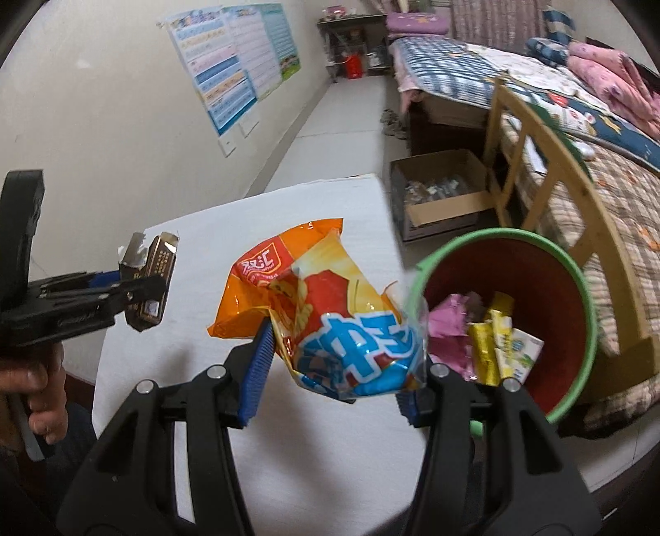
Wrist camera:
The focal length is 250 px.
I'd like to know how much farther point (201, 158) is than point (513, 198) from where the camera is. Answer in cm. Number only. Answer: 27.8
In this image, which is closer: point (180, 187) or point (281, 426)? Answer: point (281, 426)
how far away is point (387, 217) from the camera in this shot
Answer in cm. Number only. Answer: 35.5
